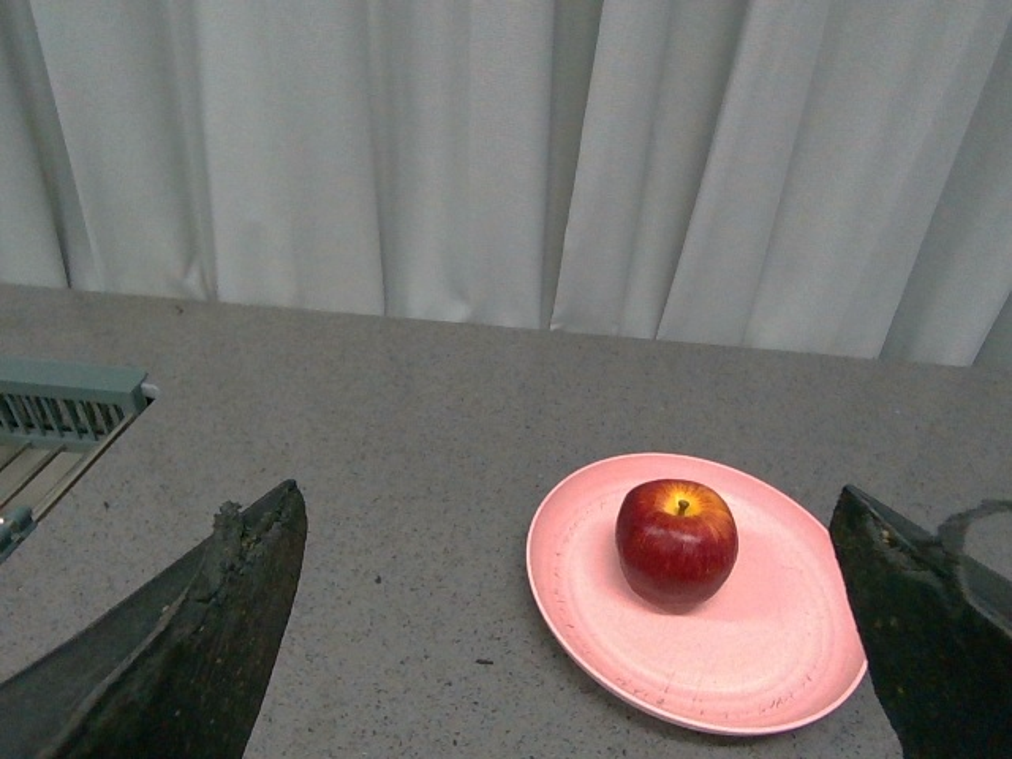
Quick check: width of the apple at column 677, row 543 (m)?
about 0.075 meters
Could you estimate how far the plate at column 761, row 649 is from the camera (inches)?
about 15.7 inches
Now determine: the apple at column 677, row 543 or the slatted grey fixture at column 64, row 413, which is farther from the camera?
the slatted grey fixture
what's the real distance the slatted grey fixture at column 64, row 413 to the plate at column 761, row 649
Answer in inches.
about 25.9 inches
